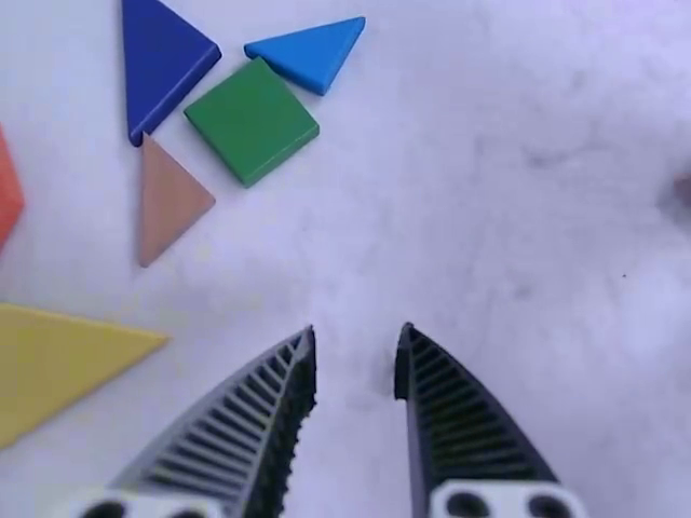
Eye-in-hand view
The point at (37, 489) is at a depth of 167 mm.
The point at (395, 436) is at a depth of 172 mm.
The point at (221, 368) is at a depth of 175 mm.
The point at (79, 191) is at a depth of 182 mm.
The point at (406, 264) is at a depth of 182 mm.
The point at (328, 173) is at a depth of 187 mm.
